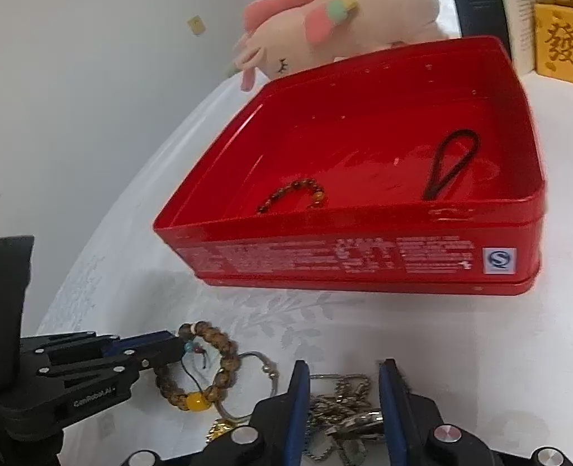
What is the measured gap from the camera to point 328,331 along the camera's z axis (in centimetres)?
19.3

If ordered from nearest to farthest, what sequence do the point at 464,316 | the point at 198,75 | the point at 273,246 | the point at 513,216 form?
1. the point at 513,216
2. the point at 464,316
3. the point at 273,246
4. the point at 198,75

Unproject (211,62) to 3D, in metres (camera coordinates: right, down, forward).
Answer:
(-0.385, -0.823, 1.487)

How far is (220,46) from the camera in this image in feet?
4.965

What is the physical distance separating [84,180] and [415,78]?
46.55 inches

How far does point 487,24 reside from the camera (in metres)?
0.291

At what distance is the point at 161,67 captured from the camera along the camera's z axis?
1.289 m

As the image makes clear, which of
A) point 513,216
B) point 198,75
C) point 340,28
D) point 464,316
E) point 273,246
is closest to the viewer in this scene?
point 513,216

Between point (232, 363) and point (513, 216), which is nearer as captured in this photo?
point (513, 216)

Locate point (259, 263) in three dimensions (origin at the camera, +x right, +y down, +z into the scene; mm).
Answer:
(-17, 19, 216)

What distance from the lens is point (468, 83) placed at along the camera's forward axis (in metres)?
0.278

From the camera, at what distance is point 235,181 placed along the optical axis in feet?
1.066

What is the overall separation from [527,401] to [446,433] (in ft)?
0.275

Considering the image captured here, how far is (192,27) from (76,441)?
164.1cm

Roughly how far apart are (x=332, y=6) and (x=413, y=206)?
36.4 centimetres

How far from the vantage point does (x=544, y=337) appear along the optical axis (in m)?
0.126

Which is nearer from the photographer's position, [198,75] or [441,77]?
[441,77]

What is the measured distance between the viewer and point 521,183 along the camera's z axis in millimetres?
189

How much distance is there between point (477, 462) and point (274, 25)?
49.5cm

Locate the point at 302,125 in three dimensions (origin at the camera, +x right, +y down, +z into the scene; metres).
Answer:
(0.016, -0.129, 0.397)

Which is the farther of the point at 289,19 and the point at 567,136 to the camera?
the point at 289,19

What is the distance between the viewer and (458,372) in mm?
139

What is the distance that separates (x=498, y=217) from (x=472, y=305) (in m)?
0.061
